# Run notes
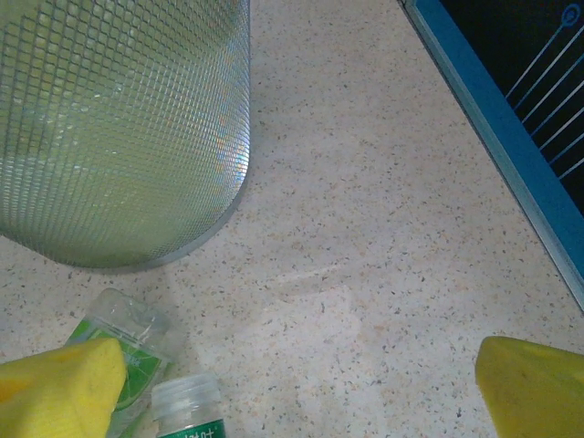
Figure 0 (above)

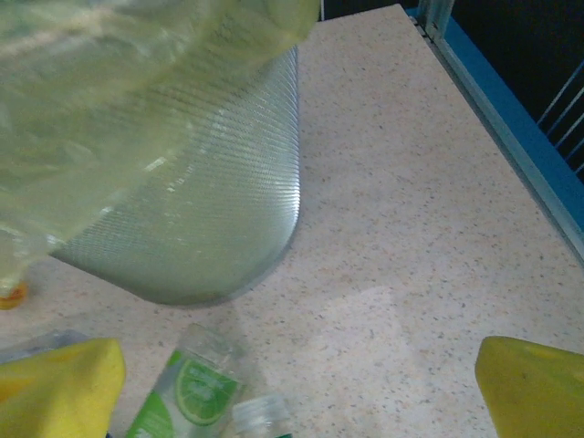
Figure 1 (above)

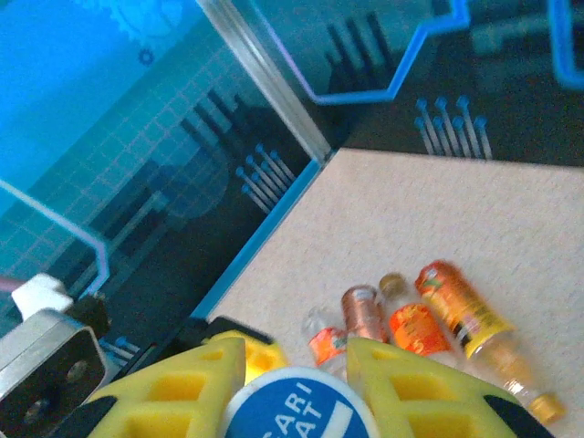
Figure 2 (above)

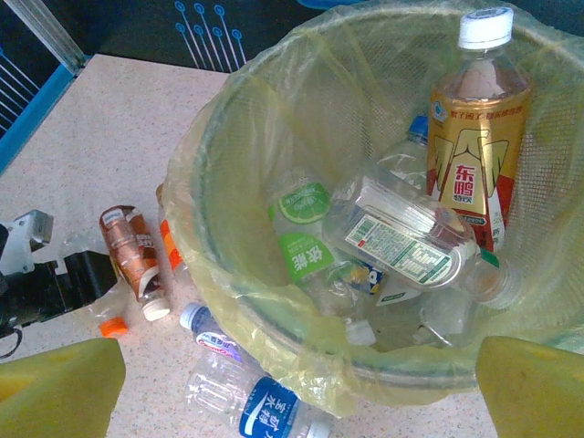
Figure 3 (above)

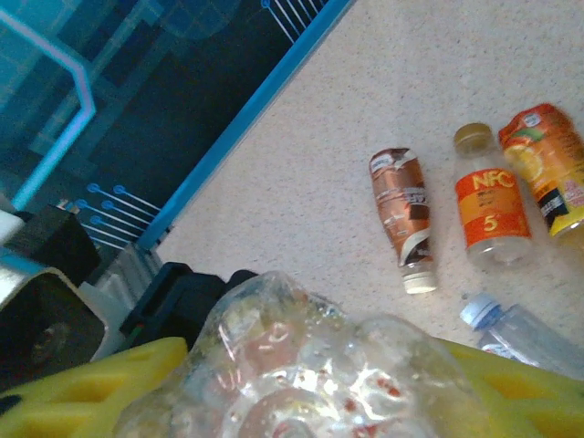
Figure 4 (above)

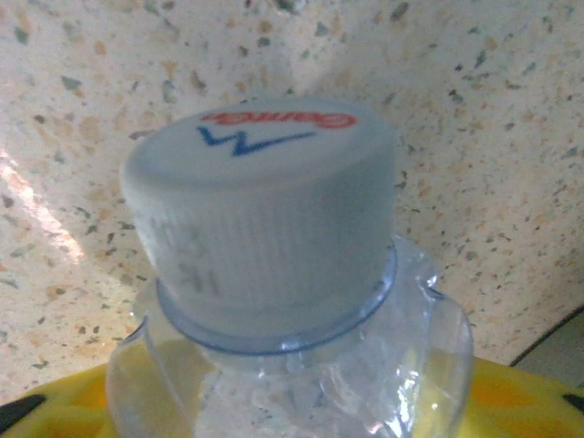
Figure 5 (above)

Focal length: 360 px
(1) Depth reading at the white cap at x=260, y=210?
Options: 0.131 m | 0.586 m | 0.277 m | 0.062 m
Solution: 0.062 m
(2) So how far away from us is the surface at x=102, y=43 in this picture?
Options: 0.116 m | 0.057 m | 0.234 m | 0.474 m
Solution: 0.057 m
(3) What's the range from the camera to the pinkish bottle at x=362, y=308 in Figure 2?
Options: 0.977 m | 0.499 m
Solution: 0.499 m
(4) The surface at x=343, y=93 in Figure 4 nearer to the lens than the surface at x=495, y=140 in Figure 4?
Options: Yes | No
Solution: No
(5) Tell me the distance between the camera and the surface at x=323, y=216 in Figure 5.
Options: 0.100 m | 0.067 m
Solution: 0.067 m
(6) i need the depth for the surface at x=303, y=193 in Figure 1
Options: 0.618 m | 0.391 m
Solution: 0.391 m
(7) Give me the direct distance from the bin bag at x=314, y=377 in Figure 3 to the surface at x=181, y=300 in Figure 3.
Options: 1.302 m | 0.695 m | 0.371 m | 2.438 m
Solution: 0.371 m
